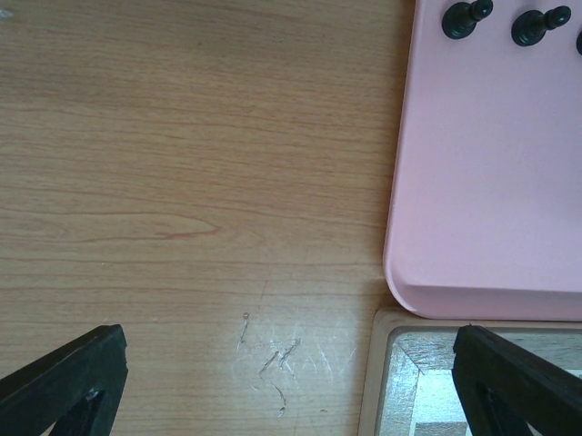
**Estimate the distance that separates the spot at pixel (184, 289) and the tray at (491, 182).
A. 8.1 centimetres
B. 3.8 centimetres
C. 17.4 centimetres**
C.

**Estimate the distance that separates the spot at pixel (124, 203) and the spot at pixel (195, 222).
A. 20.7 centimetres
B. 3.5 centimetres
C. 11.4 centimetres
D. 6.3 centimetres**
B.

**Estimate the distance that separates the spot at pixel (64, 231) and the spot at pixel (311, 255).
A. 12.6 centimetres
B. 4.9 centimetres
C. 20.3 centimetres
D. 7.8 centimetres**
A.

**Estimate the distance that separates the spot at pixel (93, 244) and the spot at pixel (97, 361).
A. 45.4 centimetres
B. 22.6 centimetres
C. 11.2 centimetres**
C.

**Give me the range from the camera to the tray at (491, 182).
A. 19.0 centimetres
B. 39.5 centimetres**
A.

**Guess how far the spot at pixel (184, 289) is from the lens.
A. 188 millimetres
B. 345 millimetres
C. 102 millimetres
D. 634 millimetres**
A.

